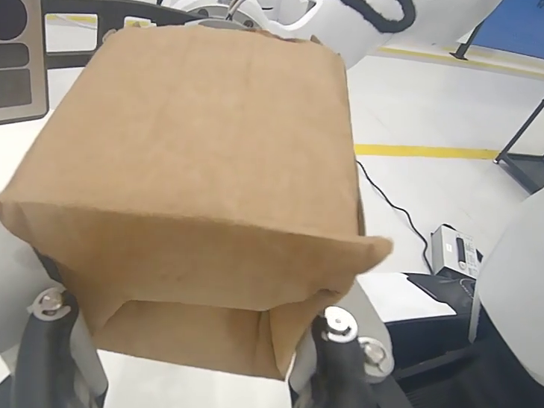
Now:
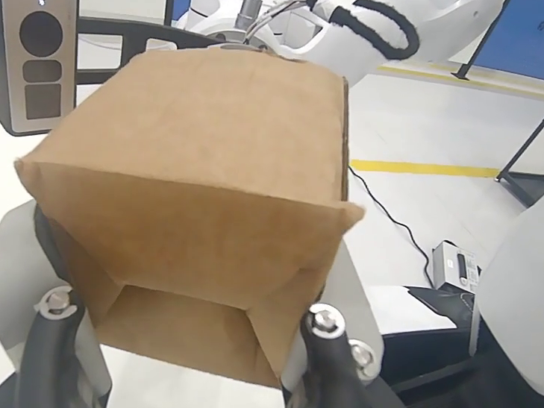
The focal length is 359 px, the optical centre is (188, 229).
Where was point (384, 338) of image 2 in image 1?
[387, 327]
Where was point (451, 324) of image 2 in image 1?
[451, 311]
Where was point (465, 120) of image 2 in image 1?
[463, 101]
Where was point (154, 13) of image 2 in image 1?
out of view
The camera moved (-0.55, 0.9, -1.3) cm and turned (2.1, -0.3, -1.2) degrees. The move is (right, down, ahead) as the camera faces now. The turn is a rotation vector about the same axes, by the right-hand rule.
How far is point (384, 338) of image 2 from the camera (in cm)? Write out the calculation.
In image 1: (387, 327)
Lens distortion: small
Without the rotation = (387, 327) rotated by (-2.1, 0.3, 1.2) degrees = (389, 346)
Shift in y = 346 − 338 = 8 px, too small to triangulate
Depth by eye ≈ 69.2 cm
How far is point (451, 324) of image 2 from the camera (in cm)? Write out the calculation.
In image 1: (451, 311)
Lens distortion: too large to triangulate
Depth by eye ≈ 72.8 cm
